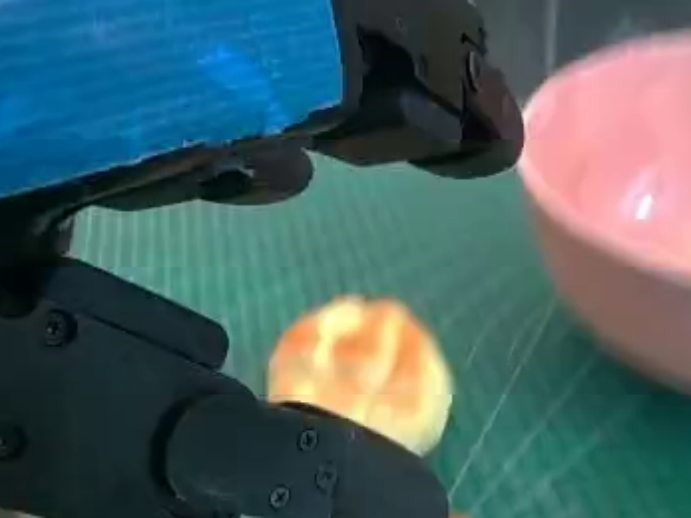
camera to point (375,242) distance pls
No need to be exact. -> 43 cm.
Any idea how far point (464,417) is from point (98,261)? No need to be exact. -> 23 cm.
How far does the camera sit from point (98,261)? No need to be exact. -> 44 cm.
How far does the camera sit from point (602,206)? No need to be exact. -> 37 cm.
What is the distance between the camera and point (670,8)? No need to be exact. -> 148 cm.
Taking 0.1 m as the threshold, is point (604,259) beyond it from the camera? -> Yes.
